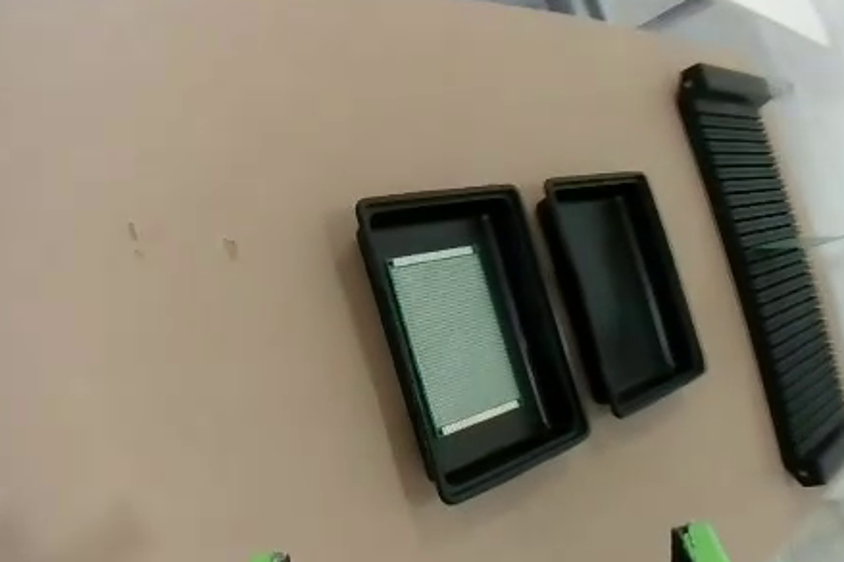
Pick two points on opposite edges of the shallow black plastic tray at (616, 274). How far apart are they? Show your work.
True size ≈ 18.8 cm
Edges: (587, 177), (655, 400)
Size in the image = √((655 - 587)² + (400 - 177)²) = 233 px
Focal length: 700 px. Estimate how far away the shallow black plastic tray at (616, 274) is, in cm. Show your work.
Depth = focal length · true size / size in the image = 700 · 18.8 / 233 = 56.5 cm
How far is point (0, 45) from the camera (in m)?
0.290
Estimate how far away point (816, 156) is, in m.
1.756
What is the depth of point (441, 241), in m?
0.470
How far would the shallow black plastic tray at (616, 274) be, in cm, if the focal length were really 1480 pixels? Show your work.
Depth = focal length · true size / size in the image = 1480 · 18.8 / 233 = 119.4 cm
